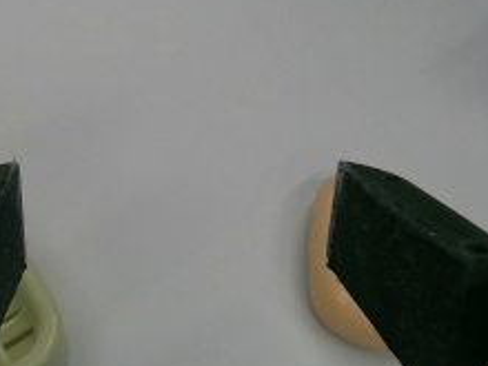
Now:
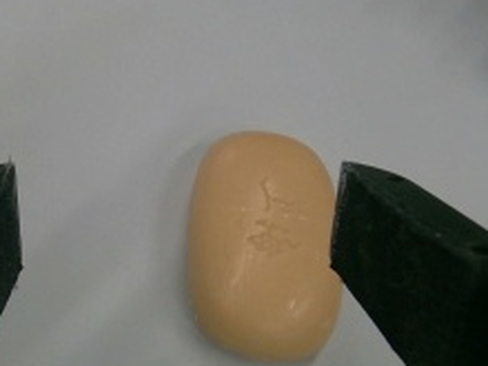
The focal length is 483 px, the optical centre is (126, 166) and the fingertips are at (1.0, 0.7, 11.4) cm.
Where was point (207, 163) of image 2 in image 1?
[321, 193]
